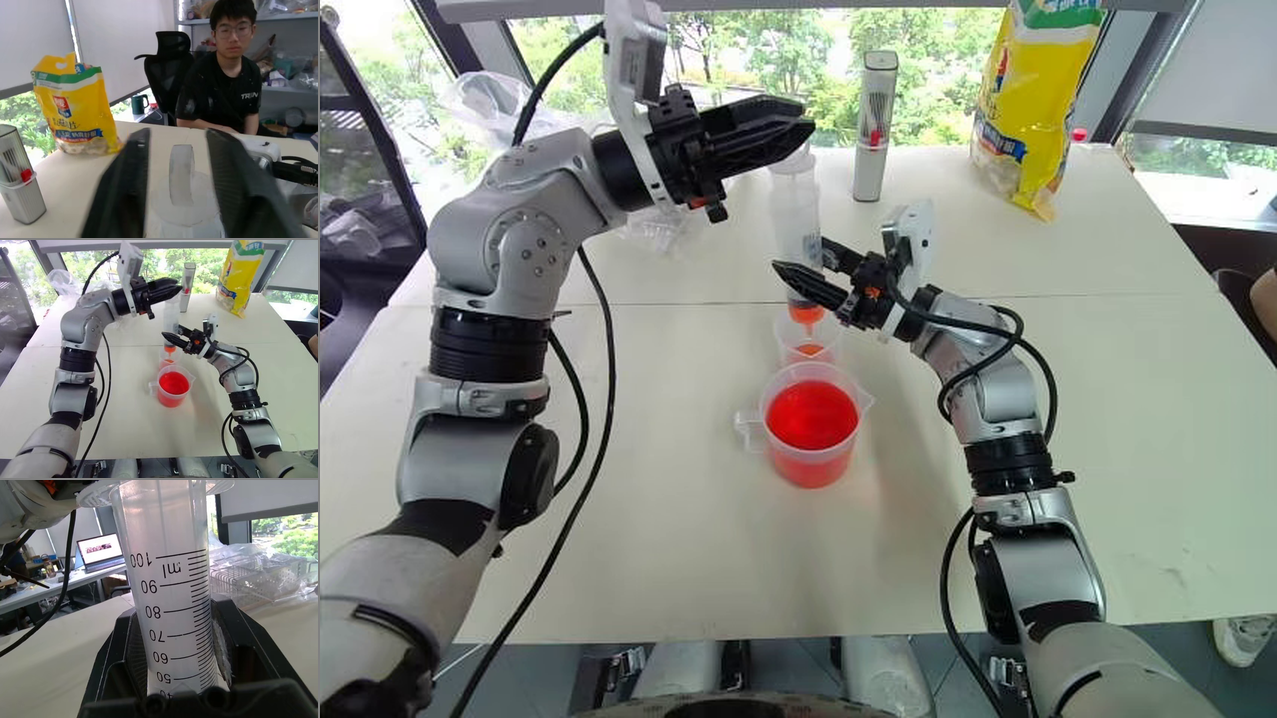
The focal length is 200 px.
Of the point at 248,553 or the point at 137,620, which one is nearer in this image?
the point at 137,620

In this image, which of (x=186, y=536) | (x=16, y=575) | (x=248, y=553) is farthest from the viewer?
(x=248, y=553)

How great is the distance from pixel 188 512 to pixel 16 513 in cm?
16.3

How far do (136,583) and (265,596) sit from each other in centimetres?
37.9

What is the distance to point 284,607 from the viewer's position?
41.1cm

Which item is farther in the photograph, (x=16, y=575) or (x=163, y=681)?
(x=16, y=575)

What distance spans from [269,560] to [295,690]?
429mm

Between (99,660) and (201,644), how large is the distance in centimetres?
3.9

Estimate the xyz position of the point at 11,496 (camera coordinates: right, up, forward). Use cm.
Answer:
(-11.2, 8.0, 15.0)

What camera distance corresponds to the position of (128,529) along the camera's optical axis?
69mm

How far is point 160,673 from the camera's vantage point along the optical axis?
0.080m

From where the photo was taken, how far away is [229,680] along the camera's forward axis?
6.6cm

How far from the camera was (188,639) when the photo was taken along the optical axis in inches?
2.95

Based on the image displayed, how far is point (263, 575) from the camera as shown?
1.302 feet

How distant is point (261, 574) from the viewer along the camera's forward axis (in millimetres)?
397

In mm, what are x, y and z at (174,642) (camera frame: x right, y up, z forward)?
(7, -17, 75)

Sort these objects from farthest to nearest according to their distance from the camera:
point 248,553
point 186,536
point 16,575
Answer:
point 248,553, point 16,575, point 186,536

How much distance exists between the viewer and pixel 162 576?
0.068 metres

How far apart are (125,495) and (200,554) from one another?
0.033m

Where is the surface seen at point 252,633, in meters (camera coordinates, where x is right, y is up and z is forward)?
(0.031, -0.011, 0.063)

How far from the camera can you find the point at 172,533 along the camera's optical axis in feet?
0.215

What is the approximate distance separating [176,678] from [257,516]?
824 mm
